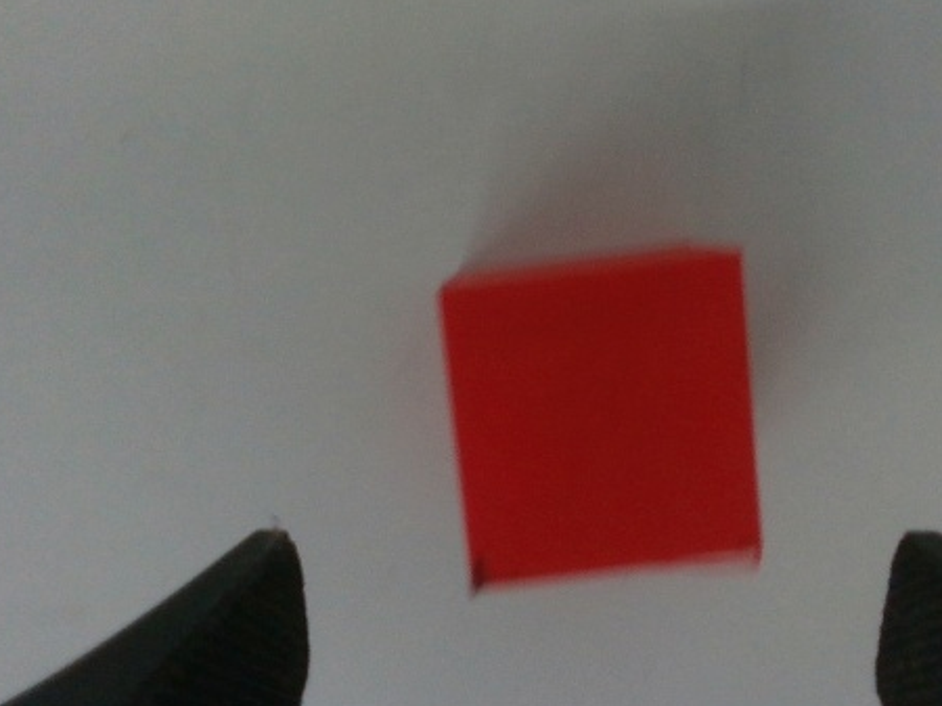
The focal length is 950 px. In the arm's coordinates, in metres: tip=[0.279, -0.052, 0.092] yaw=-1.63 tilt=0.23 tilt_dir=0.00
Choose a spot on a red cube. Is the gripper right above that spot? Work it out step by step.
Red cube: pixel (599, 415)
Where the gripper would land: (585, 514)
Offset right in the image ≈ 0.002 m
Offset up in the image ≈ 0.017 m
Image right, in the arm's axes = (cos(yaw), sin(yaw)) = (cos(-1.63), sin(-1.63)) = (-0.059, -0.998)
Image up, in the arm's axes = (-sin(yaw), cos(yaw)) = (0.998, -0.059)
Move = offset right · image right + offset up · image up = 0.002 · (-0.059, -0.998) + 0.017 · (0.998, -0.059) = (0.017, -0.003) m
Target = tip + move = (0.279, -0.052) + (0.017, -0.003) = (0.296, -0.055) m
Length of the move = √(0.017² + (-0.003)²) = 0.017 m
Lined up (within 0.02 m)? 0.017 < 0.02, so yes
